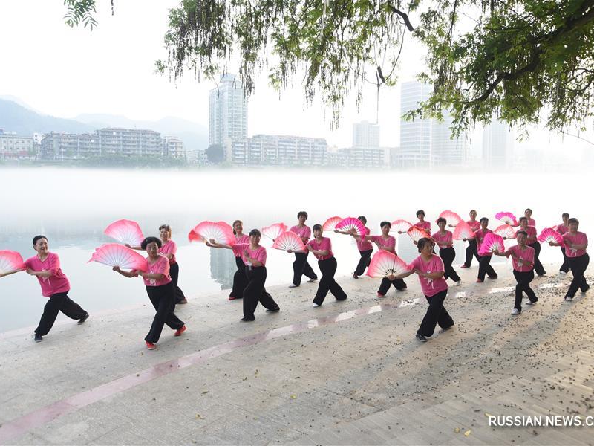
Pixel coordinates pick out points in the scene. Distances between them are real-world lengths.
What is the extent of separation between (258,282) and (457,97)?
13.1ft

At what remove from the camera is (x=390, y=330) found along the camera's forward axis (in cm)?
663

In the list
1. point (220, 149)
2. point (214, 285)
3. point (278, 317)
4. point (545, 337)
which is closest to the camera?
point (545, 337)

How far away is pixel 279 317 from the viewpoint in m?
7.43

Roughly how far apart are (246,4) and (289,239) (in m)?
4.04

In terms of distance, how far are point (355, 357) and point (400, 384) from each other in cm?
89

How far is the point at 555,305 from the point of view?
26.0ft

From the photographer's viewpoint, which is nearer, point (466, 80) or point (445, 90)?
point (466, 80)

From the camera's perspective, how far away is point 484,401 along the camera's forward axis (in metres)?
4.21

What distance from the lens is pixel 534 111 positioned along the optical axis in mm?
8079

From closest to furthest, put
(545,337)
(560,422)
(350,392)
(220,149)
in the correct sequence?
1. (560,422)
2. (350,392)
3. (545,337)
4. (220,149)

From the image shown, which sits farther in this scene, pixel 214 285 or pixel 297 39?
pixel 214 285

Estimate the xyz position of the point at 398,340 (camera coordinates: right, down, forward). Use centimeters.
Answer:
(133, 155, 615)

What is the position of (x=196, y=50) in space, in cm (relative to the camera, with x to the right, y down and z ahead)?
(-165, -282, 761)

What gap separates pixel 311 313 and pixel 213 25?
492cm

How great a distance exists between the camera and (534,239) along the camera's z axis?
33.2 ft

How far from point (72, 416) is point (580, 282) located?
8302 mm

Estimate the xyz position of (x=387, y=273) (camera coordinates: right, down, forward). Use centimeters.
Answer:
(122, 68, 624)

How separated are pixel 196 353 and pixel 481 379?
3273 millimetres

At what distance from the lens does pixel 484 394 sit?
4376 mm

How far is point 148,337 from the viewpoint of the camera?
5.93 metres

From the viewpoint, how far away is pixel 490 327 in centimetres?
669

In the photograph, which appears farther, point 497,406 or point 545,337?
point 545,337
